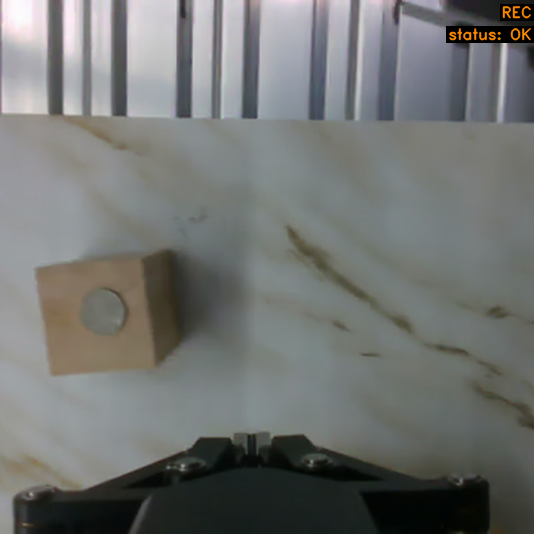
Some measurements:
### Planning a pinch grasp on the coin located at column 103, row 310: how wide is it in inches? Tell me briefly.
1.0 inches, roughly.

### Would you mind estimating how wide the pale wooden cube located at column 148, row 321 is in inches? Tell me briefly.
Just about 3.0 inches.

